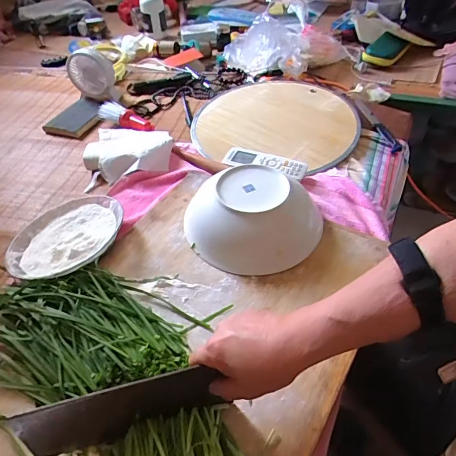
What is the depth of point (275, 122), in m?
0.831
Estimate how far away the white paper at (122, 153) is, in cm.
76.4
